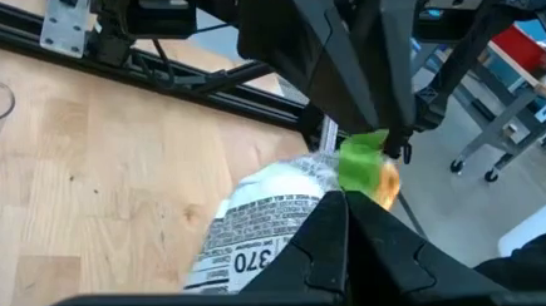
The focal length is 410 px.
Tell me the distance between the camera and the surface at (x=246, y=26). I need it in m. Reply in plain English.
=> From the viewpoint of this photo, the surface at (x=246, y=26) is 0.172m away.
Tell me the distance between the camera and the surface at (x=284, y=11). I need it in m. Reply in plain English.
=> From the viewpoint of this photo, the surface at (x=284, y=11) is 0.161m away.
Tell me the distance between the camera and the surface at (x=432, y=164). I need it in m. Reply in plain English.
=> From the viewpoint of this photo, the surface at (x=432, y=164) is 3.124m away.
Tell me the distance between the camera and the surface at (x=247, y=58). I need it in m. Reply in plain English.
=> From the viewpoint of this photo, the surface at (x=247, y=58) is 0.187m away.
Tell me the distance between the camera and the surface at (x=181, y=59). I need it in m. Reply in plain English.
=> From the viewpoint of this photo, the surface at (x=181, y=59) is 0.706m away.
Tell me the distance between the camera and the surface at (x=43, y=286). I need it in m. Reply in plain English.
=> From the viewpoint of this photo, the surface at (x=43, y=286) is 0.354m away.
